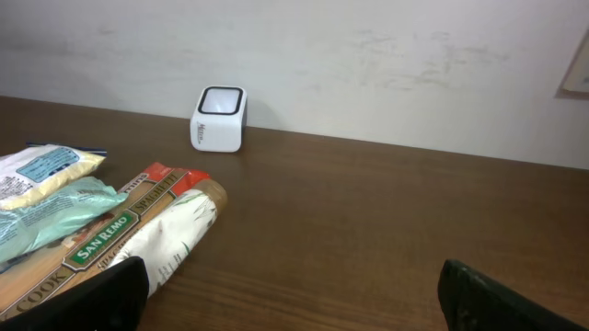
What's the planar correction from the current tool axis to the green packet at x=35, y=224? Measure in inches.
9.4 inches to the left, 3.7 inches down
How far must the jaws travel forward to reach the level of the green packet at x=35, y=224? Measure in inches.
6.0 inches
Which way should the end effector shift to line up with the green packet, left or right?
left
